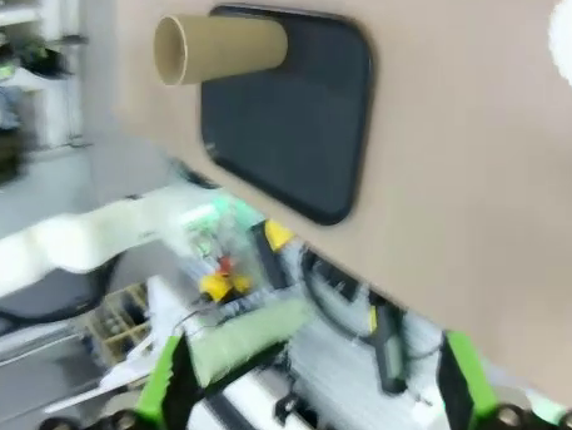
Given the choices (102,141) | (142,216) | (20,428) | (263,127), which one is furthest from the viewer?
(102,141)

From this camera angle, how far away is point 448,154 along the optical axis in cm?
43.5

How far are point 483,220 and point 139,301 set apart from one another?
11.833 ft

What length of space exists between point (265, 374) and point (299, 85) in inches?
28.19

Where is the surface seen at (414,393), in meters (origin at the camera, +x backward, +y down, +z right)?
(-0.745, 0.318, 0.227)

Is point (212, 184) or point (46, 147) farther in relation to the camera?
point (46, 147)

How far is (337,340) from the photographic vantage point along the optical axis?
87.6 cm

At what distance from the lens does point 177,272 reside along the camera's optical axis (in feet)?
4.534

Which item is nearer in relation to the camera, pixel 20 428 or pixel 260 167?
pixel 260 167

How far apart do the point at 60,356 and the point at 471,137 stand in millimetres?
3715

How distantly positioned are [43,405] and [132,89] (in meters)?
2.861

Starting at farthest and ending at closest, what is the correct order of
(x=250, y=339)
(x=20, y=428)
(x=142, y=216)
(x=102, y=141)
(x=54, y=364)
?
(x=102, y=141), (x=54, y=364), (x=20, y=428), (x=142, y=216), (x=250, y=339)

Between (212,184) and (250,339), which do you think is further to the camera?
(212,184)

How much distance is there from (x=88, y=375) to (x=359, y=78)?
340.9 centimetres

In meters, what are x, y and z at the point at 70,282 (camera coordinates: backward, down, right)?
(-4.643, 0.745, -2.404)

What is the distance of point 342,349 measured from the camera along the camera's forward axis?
2.854 ft

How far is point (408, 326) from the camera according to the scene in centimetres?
72.7

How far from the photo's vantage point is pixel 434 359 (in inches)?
27.47

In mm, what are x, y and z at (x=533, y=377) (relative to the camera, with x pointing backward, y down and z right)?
(-416, 176, 265)

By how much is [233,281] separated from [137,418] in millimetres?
969

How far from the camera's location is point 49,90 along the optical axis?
3.705 m

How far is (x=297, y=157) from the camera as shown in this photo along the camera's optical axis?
60.1 cm

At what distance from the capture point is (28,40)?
10.804 ft
